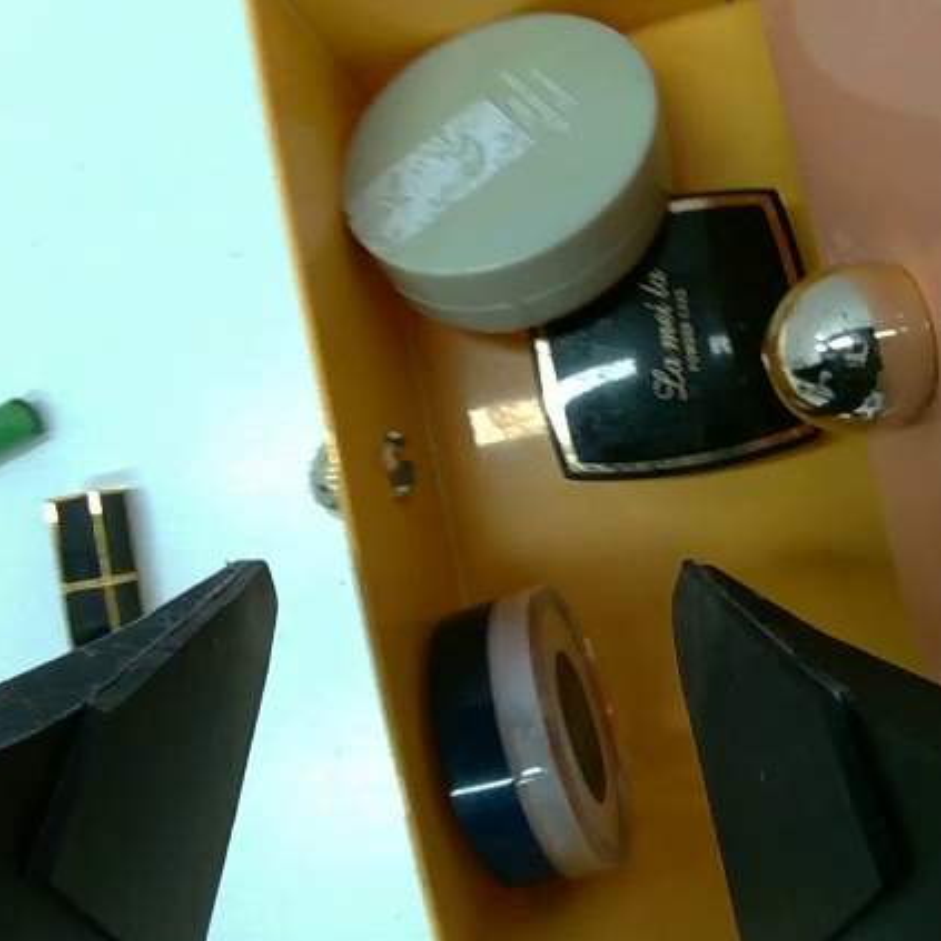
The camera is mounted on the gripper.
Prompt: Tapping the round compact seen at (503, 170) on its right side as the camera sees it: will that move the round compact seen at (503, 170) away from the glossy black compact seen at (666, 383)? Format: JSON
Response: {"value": "yes"}

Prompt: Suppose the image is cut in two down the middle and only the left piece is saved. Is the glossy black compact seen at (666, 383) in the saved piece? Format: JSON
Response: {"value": "no"}

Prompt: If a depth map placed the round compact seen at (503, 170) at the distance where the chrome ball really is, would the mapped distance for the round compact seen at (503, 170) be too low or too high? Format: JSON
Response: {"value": "too low"}

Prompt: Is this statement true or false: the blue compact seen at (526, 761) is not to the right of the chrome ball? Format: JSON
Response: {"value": "true"}

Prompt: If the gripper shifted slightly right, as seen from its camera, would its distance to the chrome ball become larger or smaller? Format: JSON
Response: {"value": "smaller"}

